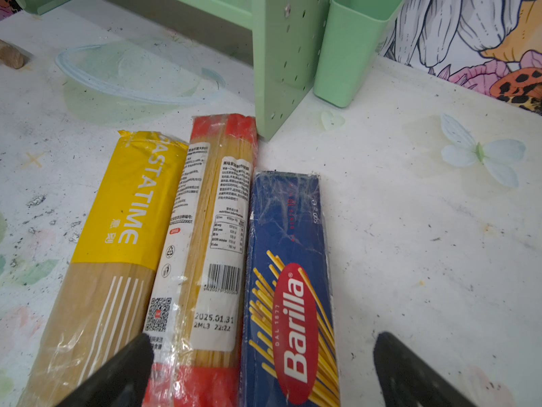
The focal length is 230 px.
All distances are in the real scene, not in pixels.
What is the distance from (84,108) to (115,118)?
0.158ft

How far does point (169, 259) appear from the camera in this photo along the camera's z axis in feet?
0.620

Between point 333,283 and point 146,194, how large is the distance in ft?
0.640

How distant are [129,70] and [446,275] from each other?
480 millimetres

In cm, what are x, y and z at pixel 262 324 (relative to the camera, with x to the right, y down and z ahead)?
(-0.7, 8.3, 16.3)

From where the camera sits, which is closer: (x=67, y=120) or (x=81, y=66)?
(x=67, y=120)

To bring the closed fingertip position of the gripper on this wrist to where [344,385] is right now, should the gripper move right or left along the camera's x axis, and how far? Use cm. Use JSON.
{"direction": "right", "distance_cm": 6.3}

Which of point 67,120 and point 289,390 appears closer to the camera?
point 289,390

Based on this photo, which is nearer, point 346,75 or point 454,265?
point 454,265

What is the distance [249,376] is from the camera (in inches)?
5.95

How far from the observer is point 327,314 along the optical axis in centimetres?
16.9

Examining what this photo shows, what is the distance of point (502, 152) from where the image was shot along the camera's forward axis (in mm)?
304

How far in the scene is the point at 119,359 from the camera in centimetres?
7.1

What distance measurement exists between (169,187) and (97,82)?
0.789ft

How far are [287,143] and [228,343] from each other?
8.63 inches

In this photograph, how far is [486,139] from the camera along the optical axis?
1.025 ft

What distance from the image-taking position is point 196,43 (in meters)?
0.387

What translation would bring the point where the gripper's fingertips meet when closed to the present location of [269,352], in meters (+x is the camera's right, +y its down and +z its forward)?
(0.003, 0.042, 0.061)

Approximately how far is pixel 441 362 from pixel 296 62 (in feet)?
0.994

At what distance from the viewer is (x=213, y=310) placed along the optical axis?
16.8 centimetres

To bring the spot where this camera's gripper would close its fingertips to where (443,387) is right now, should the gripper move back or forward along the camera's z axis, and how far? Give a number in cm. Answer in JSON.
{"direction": "back", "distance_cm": 2.6}

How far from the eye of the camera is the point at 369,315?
0.671 ft

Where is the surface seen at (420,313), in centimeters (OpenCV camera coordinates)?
(13.6, 9.4, 20.8)

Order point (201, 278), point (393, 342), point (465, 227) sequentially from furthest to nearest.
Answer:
1. point (465, 227)
2. point (201, 278)
3. point (393, 342)

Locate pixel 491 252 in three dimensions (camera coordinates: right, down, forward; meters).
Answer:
(0.225, 0.047, 0.239)

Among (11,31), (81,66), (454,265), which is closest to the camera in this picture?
(454,265)

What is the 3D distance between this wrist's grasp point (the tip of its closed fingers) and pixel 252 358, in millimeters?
80
